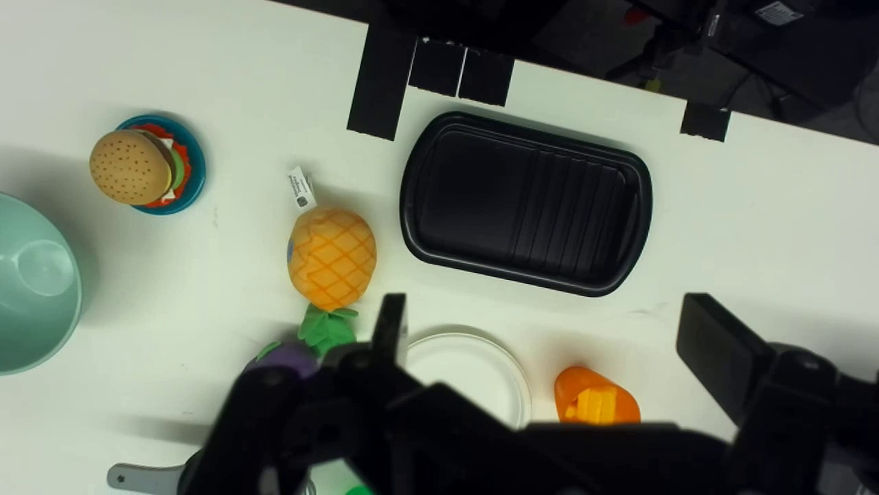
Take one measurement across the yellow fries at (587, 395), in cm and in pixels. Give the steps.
Real size ≈ 7.9 cm
Edges: (553, 395), (632, 395)
Size in pixels = 632 − 553 = 79 px
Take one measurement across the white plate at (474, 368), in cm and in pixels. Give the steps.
Real size ≈ 14.2 cm
Edges: (416, 338), (529, 394)
Size in pixels = √((529 − 416)² + (394 − 338)²) = 126 px
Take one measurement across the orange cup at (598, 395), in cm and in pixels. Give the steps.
Real size ≈ 7.7 cm
Edges: (554, 395), (631, 395)
Size in pixels = 631 − 554 = 77 px
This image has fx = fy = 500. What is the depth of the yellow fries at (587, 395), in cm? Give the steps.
Distance = focal length × real size ÷ size in pixels = 500 × 7.9 ÷ 79 = 50.0 cm
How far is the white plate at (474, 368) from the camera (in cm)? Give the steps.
Distance = focal length × real size ÷ size in pixels = 500 × 14.2 ÷ 126 = 56.3 cm
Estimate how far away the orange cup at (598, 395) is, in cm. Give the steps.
Distance = focal length × real size ÷ size in pixels = 500 × 7.7 ÷ 77 = 50.0 cm
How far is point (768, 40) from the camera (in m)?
0.480
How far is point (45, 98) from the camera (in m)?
0.499
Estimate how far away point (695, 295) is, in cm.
15.3
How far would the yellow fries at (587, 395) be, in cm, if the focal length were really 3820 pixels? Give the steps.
Distance = focal length × real size ÷ size in pixels = 3820 × 7.9 ÷ 79 = 382.0 cm
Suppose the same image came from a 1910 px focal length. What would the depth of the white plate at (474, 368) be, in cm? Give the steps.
Distance = focal length × real size ÷ size in pixels = 1910 × 14.2 ÷ 126 = 215.3 cm
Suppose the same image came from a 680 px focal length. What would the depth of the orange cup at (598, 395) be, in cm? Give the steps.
Distance = focal length × real size ÷ size in pixels = 680 × 7.7 ÷ 77 = 68.0 cm
